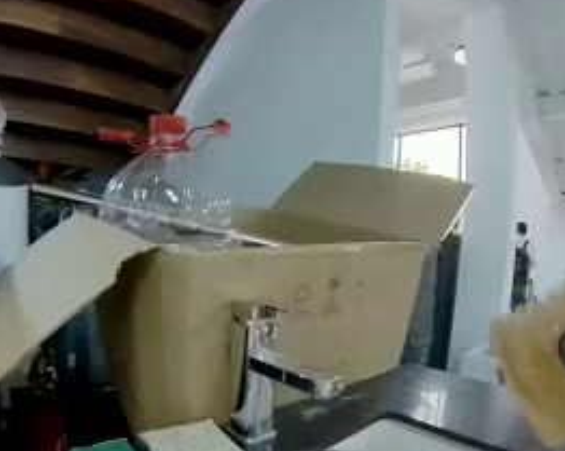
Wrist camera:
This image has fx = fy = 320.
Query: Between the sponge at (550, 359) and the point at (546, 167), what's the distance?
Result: 4.42 metres
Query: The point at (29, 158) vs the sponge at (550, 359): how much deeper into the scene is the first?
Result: 1.59 metres
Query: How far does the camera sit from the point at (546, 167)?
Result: 3.28 metres
